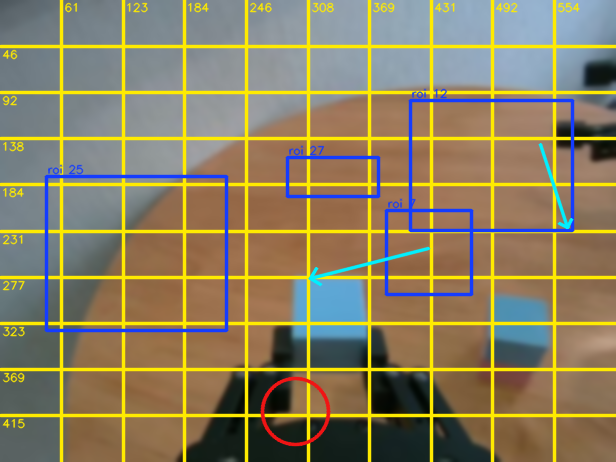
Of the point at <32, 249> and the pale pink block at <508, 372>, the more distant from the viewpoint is the point at <32, 249>.
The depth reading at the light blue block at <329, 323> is 166 mm.
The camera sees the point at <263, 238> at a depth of 408 mm.
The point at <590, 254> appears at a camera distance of 322 mm.
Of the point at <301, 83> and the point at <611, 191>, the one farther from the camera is the point at <301, 83>.
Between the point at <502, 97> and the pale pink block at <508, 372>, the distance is 356 mm.
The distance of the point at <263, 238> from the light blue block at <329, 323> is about 249 mm.
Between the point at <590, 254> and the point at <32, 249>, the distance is 529 mm.
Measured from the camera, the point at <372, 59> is 641 mm away.
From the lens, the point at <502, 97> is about 490 mm away.
